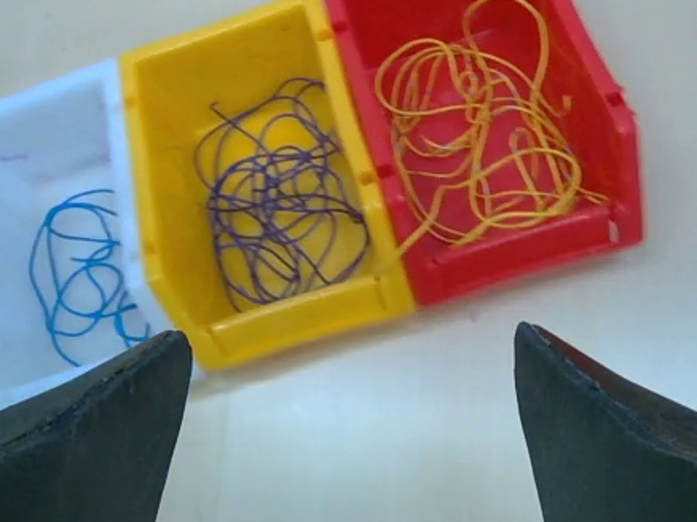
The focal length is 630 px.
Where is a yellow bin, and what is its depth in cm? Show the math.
Position in the image: (232, 63)
Edges: (200, 29), (296, 344)
Span in pixels = √((296 - 200)² + (344 - 29)²) = 329 px
Real span ≈ 18.0 cm
Depth = focal length × real span / span in pixels = 630 × 18.0 / 329 = 34.5 cm
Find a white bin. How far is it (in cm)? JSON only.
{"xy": [15, 155], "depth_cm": 38.9}
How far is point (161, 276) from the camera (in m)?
0.304
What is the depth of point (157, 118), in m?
0.353
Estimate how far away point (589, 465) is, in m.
0.099
